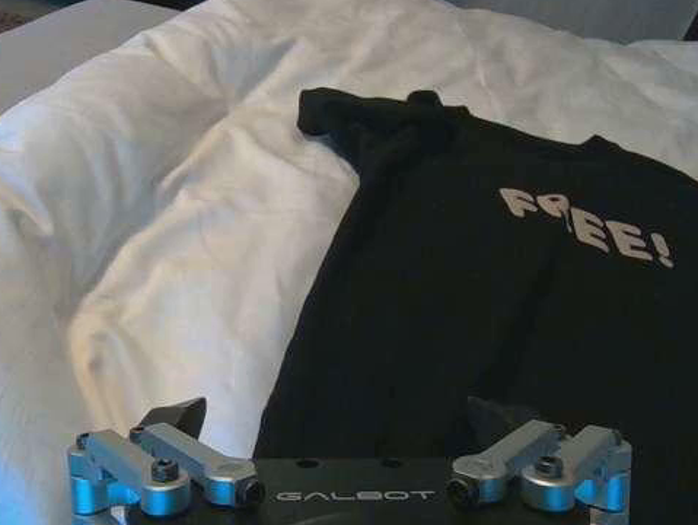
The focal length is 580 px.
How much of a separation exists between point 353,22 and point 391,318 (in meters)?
0.88

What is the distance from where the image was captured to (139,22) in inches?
54.85

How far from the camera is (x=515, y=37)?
1314 millimetres

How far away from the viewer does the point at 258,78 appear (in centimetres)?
71.6

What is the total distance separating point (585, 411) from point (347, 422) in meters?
0.15

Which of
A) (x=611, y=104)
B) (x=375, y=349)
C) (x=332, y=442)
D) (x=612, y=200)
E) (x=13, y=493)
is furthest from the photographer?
(x=611, y=104)

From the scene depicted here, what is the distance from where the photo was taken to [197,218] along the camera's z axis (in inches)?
16.77

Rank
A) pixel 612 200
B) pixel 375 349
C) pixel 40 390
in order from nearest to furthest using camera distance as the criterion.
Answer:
pixel 40 390
pixel 375 349
pixel 612 200

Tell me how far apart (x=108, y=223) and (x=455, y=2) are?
3.44m

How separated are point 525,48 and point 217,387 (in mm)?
1137

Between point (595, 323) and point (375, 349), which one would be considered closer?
point (375, 349)

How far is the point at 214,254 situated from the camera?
0.39m

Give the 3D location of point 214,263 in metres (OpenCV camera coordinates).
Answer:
(-0.091, 0.000, 0.385)

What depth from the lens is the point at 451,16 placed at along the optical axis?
1.32m

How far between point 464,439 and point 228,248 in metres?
0.20

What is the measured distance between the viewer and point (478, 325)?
0.38 m

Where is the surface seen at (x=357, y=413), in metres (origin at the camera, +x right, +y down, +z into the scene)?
(0.004, 0.079, 0.300)

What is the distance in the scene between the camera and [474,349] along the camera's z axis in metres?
0.36

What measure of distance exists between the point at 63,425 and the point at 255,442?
9.0 cm

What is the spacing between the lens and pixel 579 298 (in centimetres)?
43.2

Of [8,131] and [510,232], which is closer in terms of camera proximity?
[8,131]

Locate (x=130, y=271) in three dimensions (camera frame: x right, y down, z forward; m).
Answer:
(-0.143, 0.006, 0.367)
